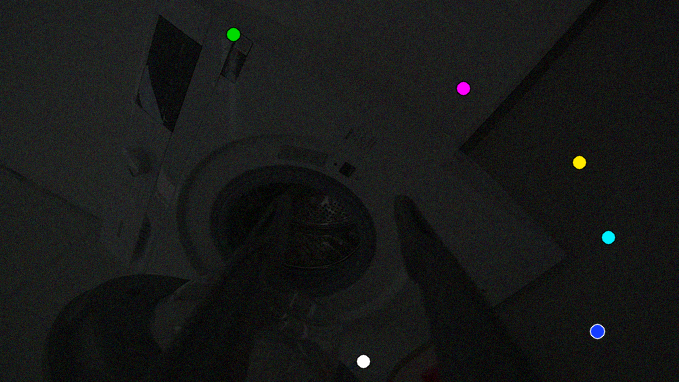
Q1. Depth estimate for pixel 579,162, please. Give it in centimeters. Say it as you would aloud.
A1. sixty-one centimetres

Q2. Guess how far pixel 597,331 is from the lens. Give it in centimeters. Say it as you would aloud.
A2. forty-two centimetres

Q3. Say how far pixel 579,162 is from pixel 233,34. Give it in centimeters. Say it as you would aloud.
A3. seventy-nine centimetres

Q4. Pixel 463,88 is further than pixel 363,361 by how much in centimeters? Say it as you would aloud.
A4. twenty centimetres

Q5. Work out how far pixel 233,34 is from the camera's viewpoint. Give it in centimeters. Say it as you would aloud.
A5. thirty-six centimetres

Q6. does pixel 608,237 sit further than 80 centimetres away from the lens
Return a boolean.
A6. false

